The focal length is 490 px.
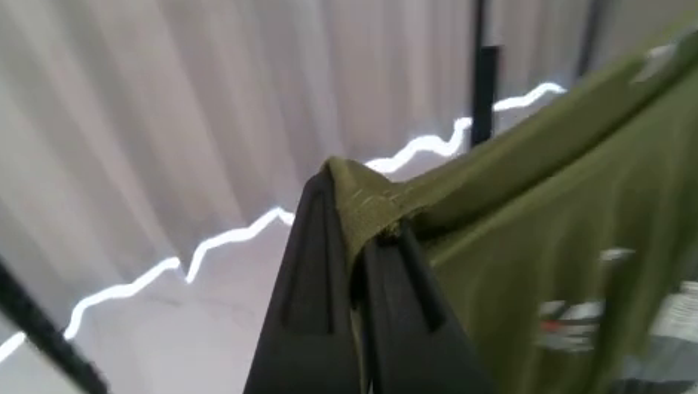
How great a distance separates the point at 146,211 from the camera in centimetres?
133.8

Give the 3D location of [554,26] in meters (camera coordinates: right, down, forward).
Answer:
(0.728, -0.611, 1.790)

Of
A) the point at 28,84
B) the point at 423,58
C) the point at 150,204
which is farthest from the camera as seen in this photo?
the point at 423,58

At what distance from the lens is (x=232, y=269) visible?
146.4cm

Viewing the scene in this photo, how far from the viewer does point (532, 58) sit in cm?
183.5

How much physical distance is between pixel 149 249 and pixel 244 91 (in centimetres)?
56.6

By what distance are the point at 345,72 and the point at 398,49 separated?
0.193m

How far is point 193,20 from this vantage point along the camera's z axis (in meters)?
1.135

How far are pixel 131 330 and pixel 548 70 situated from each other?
68.56 inches

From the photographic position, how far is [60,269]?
4.281 ft

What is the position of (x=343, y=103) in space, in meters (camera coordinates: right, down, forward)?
(-0.018, -0.289, 1.490)

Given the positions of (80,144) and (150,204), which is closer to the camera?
(80,144)

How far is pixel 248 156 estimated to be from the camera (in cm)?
143.1

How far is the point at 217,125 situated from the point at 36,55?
1.542 feet

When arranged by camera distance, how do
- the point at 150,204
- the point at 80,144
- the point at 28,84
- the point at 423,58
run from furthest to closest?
1. the point at 423,58
2. the point at 150,204
3. the point at 80,144
4. the point at 28,84

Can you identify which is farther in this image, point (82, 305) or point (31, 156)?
point (82, 305)

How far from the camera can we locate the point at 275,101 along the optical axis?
1.343 m

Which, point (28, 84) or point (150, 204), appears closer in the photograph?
point (28, 84)

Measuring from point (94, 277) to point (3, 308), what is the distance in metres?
0.934

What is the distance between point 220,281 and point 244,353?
0.899ft

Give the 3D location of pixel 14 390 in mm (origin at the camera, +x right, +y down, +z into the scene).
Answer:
(-916, 531, 1222)

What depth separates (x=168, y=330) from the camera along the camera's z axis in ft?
4.331

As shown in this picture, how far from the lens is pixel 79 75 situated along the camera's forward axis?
1.069m
